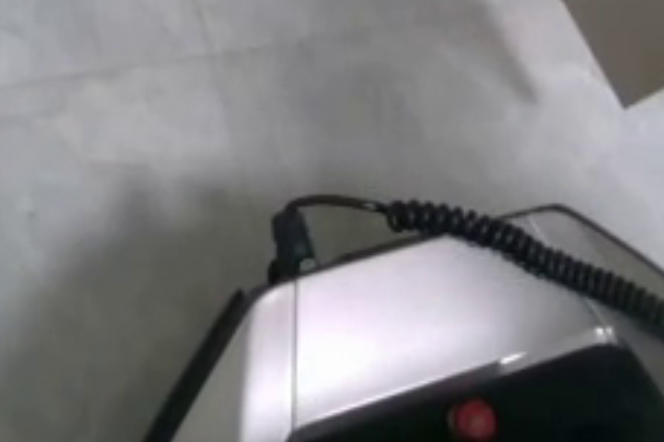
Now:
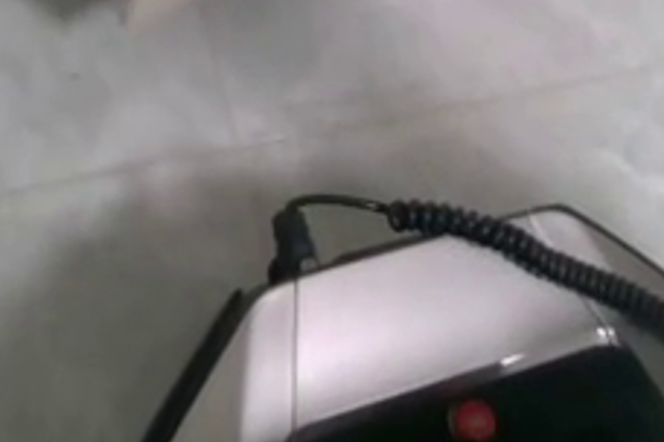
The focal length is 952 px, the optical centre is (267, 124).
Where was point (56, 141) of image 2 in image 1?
[36, 44]
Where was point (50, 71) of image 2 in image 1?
out of view
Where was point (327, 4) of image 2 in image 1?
out of view
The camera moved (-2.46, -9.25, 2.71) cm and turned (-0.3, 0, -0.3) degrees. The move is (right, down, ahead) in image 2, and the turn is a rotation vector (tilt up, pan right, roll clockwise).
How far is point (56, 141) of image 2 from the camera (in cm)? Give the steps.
Same point in image 1: (36, 44)
Lens distortion: small
Without the rotation = (36, 44) rotated by (0.3, 0, 0.3) degrees = (36, 38)
Parallax in y = 38 - 141 = -103 px
Pixels from centre = 38 - 124 = -86 px
Depth = (focal length * move down - pixels from centre * move ahead) / parallax = (952 * (-9.25) - (-86) * 2.71) / (-103) = (-8806 - (-233.06)) / (-103) = -8572.94 / (-103) = 83.2 cm
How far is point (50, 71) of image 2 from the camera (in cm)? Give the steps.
Same point in image 1: out of view, so can't triangulate
Depth by eye ≈ 84.8 cm
